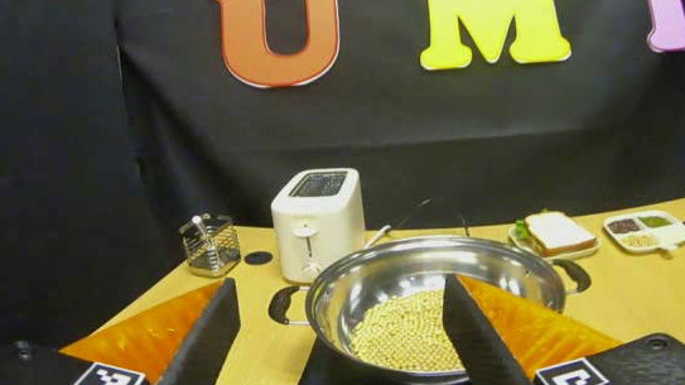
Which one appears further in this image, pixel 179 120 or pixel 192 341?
pixel 179 120

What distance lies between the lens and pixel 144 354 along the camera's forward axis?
96mm

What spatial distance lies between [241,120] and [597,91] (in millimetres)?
805

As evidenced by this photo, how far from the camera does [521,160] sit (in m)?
0.823

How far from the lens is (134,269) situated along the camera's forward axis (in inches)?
35.19

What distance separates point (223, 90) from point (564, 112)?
0.764 metres

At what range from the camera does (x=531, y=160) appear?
81.7 cm

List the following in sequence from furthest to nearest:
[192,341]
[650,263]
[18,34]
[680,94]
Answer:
[680,94]
[18,34]
[650,263]
[192,341]

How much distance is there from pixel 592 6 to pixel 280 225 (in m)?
0.828

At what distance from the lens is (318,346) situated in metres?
0.448

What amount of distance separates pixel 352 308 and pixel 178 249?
2.330 ft

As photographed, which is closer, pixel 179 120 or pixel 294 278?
pixel 294 278

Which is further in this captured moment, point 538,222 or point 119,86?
point 119,86

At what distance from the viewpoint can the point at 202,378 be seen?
10.6cm

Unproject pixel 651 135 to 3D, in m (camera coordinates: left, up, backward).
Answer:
(-0.708, 0.103, -0.720)

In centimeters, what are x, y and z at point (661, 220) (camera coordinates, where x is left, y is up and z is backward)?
(-61.2, -10.3, -60.6)

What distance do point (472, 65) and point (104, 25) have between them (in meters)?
0.862

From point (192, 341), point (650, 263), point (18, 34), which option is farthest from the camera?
point (18, 34)

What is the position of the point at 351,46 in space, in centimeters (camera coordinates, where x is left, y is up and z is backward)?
(-1.9, 35.2, -80.6)

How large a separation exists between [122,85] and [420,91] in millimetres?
710

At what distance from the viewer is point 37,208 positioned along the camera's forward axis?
2.235 feet

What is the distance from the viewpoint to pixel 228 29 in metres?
0.805

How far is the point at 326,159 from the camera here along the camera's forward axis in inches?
34.93
